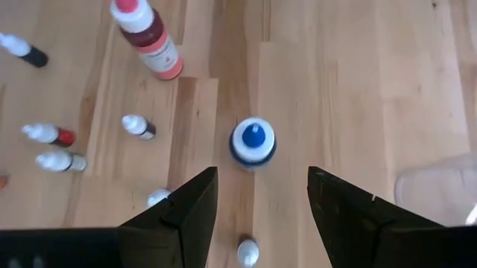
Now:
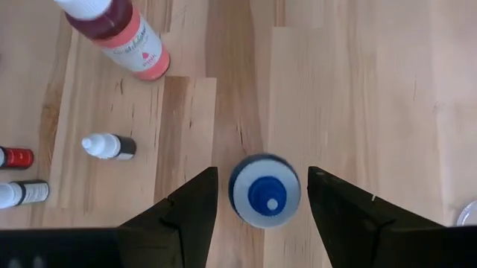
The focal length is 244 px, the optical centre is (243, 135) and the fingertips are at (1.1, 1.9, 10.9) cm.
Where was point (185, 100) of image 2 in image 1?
[193, 96]
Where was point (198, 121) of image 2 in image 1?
[204, 111]
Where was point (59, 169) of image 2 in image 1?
[95, 146]
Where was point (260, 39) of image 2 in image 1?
[251, 50]
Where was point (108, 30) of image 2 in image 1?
[146, 41]
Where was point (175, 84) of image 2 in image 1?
[186, 83]
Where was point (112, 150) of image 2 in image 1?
[141, 128]
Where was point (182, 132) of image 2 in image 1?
[192, 119]
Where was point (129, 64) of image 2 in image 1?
[155, 65]
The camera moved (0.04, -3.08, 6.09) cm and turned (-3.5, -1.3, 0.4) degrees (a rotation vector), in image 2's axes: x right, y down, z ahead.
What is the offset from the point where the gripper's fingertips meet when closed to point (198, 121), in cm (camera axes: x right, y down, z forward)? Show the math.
Same point in image 1: (204, 111)
Lens distortion: small
Without the rotation = (204, 111) rotated by (3.5, 1.3, -0.4) degrees = (209, 96)
Parallax in y = 96 − 121 = -25 px
Pixels from centre = 96 − 135 = -39 px
Depth = (focal length × move down − pixels from centre × move ahead) / parallax = (244 × (-3.08) − (-39) × 6.09) / (-25) = (-751.52 − (-237.51)) / (-25) = -514.01 / (-25) = 20.6 cm
Right of the camera = (x − centre x) × depth / focal length = (198 − 243) × 20.6 / 244 = -3.8 cm
Down from the camera = (y − centre y) × depth / focal length = (121 − 135) × 20.6 / 244 = -1.2 cm
From the fingertips = (right, down, depth) − fingertips = (-3.8, -1.2, 20.6) − (1.1, 1.9, 10.9) = (-4.9, -3.1, 9.7) cm
Between the fingers? no
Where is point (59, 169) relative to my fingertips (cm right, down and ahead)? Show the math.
Same point in image 1: (95, 146)
Lens distortion: small
Without the rotation = (95, 146) rotated by (3.5, 1.3, -0.4) degrees = (103, 132)
Parallax in x = 103 − 59 = 44 px
Pixels from centre = 103 − 243 = -140 px
Depth = (focal length × move right − pixels from centre × move ahead) / parallax = (244 × 0.04 − (-140) × 6.09) / 44 = (9.76 − (-852.6)) / 44 = 862.36 / 44 = 19.6 cm
Right of the camera = (x − centre x) × depth / focal length = (59 − 243) × 19.6 / 244 = -14.8 cm
Down from the camera = (y − centre y) × depth / focal length = (169 − 135) × 19.6 / 244 = 2.7 cm
From the fingertips = (right, down, depth) − fingertips = (-14.8, 2.7, 19.6) − (1.1, 1.9, 10.9) = (-15.9, 0.8, 8.7) cm
Between the fingers? no
